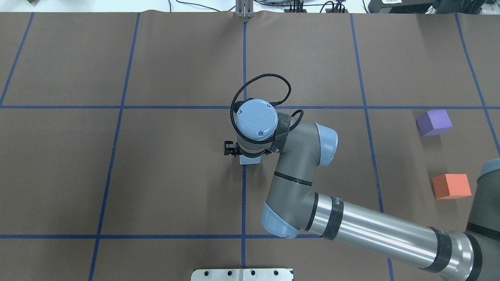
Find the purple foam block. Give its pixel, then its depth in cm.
(432, 122), 82.1 cm
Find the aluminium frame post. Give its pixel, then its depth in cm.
(244, 8), 99.1 cm
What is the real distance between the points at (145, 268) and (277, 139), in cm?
53.3
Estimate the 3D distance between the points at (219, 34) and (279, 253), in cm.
77.2
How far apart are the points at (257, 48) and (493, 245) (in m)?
0.826
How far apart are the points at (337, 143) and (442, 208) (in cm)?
53.6
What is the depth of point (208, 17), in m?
1.032
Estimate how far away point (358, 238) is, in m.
0.476
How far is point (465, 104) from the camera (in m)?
0.912
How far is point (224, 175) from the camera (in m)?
0.821
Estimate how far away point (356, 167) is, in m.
0.829
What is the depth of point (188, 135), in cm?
86.2
